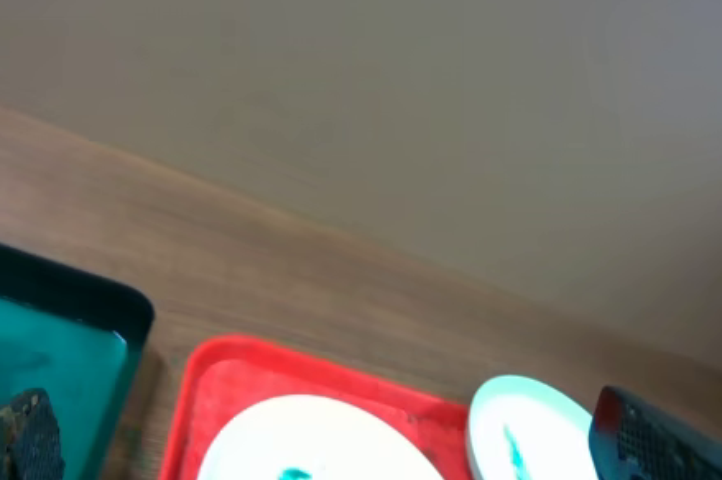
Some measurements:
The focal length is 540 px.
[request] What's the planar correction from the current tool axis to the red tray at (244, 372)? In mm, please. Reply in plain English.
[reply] The in-plane displacement from the gripper axis to the red tray at (244, 372) amounts to 62 mm to the left and 200 mm down.
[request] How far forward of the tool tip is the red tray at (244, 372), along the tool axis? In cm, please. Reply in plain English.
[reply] For the fingertips to be even with the red tray at (244, 372), the arm must advance 24 cm.
